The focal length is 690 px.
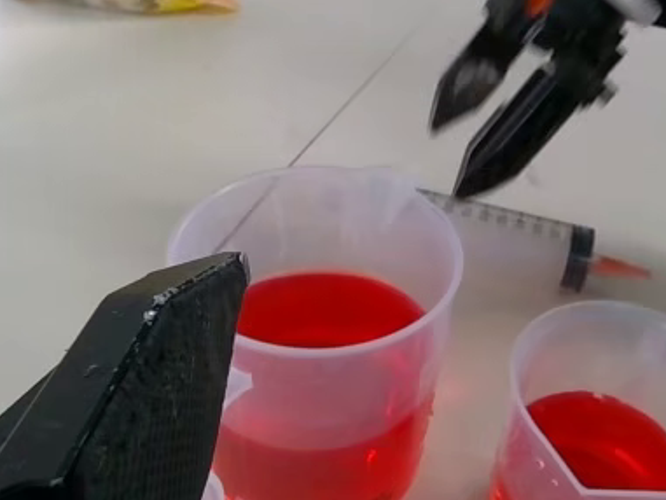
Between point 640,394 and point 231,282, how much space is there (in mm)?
195

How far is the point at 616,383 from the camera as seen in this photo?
0.243 meters

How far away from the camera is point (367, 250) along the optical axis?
0.266m

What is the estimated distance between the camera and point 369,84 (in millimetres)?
517

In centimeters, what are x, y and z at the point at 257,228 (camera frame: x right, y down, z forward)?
(-2.7, -0.8, 25.9)

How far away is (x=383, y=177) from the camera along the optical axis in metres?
0.249

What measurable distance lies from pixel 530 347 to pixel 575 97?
114mm

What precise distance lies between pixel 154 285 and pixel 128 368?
0.018m

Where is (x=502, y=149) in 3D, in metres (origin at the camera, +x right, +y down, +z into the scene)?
(0.074, -0.044, 0.293)

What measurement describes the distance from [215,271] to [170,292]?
0.012 m

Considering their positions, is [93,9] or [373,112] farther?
[93,9]

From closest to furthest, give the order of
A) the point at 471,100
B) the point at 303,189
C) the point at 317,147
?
the point at 303,189
the point at 471,100
the point at 317,147

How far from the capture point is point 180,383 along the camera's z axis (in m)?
0.079

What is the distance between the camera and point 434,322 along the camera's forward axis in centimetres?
19.7

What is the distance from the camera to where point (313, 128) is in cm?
46.8

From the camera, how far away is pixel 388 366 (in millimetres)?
196

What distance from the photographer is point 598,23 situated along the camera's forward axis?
9.98 inches

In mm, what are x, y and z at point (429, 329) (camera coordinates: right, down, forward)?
(28, 23, 198)

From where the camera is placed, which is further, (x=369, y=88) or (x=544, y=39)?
(x=369, y=88)

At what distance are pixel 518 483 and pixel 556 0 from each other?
17.9 cm

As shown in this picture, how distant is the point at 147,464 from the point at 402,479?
196 mm

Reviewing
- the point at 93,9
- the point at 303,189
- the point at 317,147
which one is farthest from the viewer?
the point at 93,9
